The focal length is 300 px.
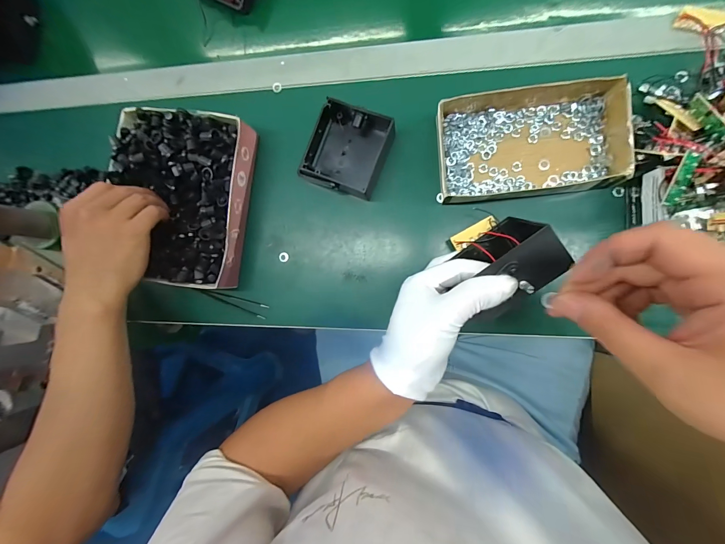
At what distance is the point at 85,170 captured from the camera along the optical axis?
0.41 metres

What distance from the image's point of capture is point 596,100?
0.32 metres

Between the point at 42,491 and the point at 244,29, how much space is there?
0.58m

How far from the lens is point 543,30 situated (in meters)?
0.33

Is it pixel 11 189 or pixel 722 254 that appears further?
pixel 11 189

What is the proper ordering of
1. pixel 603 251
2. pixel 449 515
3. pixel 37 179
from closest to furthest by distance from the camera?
pixel 603 251
pixel 449 515
pixel 37 179

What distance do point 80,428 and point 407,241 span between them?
380 millimetres

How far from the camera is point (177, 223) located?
37.8 cm

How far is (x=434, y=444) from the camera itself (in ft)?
1.01

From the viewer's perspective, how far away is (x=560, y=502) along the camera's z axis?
25.0cm

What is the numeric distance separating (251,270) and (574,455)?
502 millimetres

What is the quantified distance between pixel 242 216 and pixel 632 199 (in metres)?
0.43

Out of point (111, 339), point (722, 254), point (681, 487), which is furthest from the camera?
point (681, 487)

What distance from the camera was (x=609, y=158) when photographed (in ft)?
1.02

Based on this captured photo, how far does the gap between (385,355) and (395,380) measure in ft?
0.07

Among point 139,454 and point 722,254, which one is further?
point 139,454

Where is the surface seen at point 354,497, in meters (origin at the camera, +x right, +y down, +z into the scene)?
(-0.006, 0.170, 0.230)

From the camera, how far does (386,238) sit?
14.34 inches

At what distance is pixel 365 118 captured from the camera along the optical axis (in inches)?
13.27

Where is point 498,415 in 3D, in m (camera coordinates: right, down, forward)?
(0.169, 0.178, 0.378)

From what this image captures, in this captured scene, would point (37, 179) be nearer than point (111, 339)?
No

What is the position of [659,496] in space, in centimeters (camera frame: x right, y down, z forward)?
(36.2, 27.3, 37.1)

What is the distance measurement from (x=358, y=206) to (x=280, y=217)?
0.10 metres
